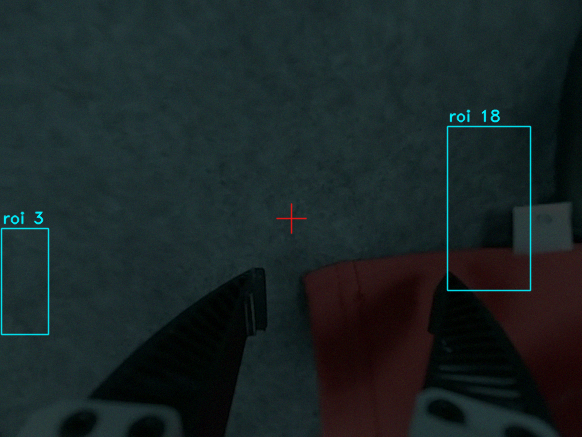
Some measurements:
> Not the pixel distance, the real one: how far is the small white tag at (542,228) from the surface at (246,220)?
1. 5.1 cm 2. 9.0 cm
2
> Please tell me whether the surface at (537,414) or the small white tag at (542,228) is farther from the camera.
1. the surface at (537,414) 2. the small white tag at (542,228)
2
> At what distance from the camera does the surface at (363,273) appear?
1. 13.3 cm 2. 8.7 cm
1
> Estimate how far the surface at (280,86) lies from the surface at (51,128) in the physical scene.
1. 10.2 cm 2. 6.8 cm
2
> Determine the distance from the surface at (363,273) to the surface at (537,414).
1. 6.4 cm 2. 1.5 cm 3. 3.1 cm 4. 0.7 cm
1
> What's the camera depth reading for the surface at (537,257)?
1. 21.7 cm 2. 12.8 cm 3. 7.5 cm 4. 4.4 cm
2
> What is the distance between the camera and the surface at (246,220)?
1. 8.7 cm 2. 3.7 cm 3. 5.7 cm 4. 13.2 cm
4
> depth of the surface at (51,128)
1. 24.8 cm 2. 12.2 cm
2
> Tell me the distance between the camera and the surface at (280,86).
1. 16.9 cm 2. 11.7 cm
2
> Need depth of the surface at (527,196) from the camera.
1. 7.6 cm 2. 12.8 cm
2
